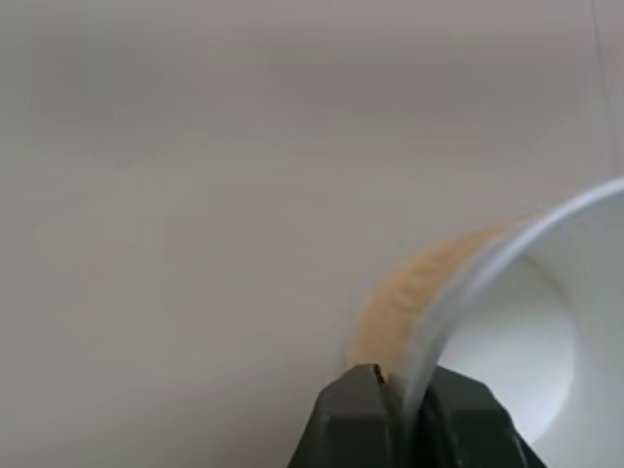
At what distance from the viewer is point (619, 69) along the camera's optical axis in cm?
23.5

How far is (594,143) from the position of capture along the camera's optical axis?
23.1 cm

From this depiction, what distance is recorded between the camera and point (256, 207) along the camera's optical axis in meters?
0.17

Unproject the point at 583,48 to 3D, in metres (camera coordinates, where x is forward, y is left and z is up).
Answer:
(0.227, -0.080, 0.055)

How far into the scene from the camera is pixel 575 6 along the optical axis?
0.23m

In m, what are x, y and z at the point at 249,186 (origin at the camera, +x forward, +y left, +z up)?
(0.173, 0.014, 0.010)

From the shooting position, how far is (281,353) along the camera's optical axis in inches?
6.81

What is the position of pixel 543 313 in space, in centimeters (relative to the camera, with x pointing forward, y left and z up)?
(15.2, -4.7, -1.6)

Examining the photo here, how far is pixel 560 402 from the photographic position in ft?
0.50

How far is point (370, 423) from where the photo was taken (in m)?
0.07

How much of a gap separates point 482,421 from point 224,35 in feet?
0.39

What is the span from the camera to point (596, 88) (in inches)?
9.08

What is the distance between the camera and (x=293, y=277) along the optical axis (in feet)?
0.58
